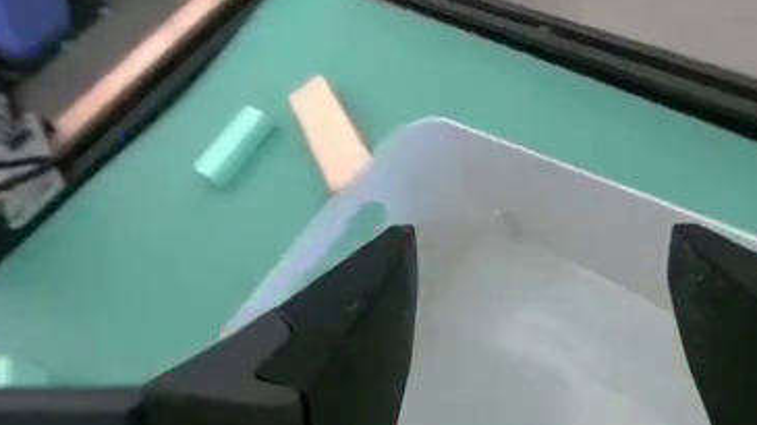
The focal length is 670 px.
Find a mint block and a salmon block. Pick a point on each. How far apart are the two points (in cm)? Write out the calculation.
Mint block: pixel (235, 144), depth ~ 46.7 cm
Salmon block: pixel (328, 133), depth ~ 42.6 cm
Gap in the image plane ~ 7.5 cm
Depth gap = 46.7 - 42.6 = 4.1 cm
Total distance = sqrt(gap in the image plane**2 + depth gap**2) = sqrt(7.5**2 + 4.1**2) = 8.5 cm
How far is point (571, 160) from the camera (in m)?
0.341
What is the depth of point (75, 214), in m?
0.526
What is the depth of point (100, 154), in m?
0.555
